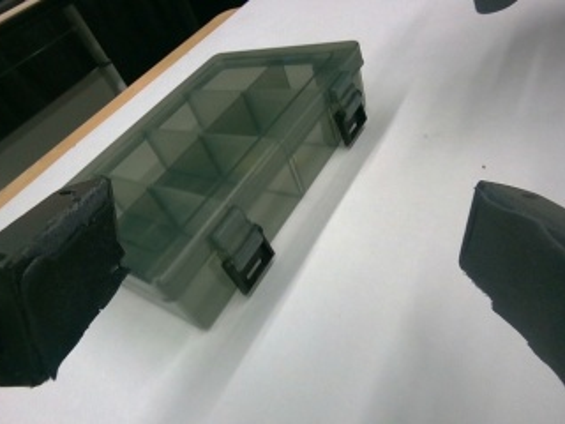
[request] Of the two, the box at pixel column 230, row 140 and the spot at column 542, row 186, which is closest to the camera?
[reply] spot at column 542, row 186
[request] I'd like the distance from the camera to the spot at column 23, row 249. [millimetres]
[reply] 63
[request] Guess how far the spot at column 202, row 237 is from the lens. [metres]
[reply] 0.166
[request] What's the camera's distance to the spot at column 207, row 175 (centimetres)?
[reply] 24.9
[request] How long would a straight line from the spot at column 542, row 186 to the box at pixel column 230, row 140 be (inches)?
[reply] 6.3
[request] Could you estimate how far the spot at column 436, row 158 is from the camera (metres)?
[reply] 0.219
